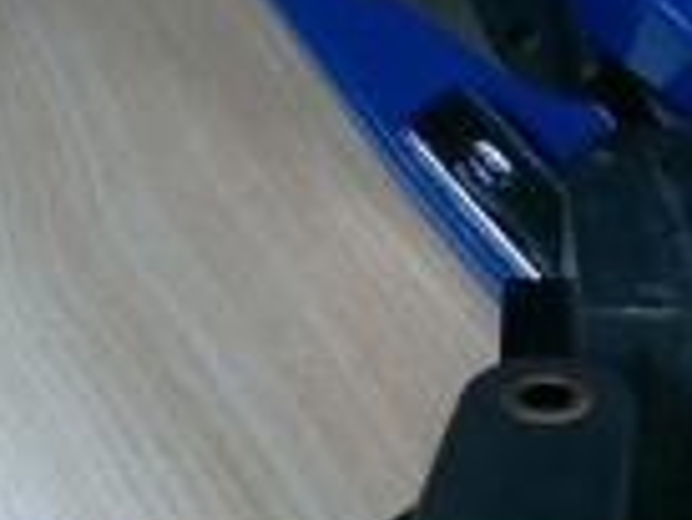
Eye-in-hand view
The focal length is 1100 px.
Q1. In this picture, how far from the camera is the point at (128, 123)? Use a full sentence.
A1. The distance from the camera to the point at (128, 123) is 0.156 metres.

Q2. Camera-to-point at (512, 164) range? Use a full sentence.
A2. From the viewpoint of this photo, the point at (512, 164) is 0.125 metres away.

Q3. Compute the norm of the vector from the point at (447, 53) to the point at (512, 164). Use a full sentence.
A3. The actual distance between the point at (447, 53) and the point at (512, 164) is close to 0.018 metres.

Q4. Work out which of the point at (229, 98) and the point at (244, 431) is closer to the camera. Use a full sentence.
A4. Looking at the point at (229, 98) and the point at (244, 431), what sits nearer the lens is the point at (244, 431).

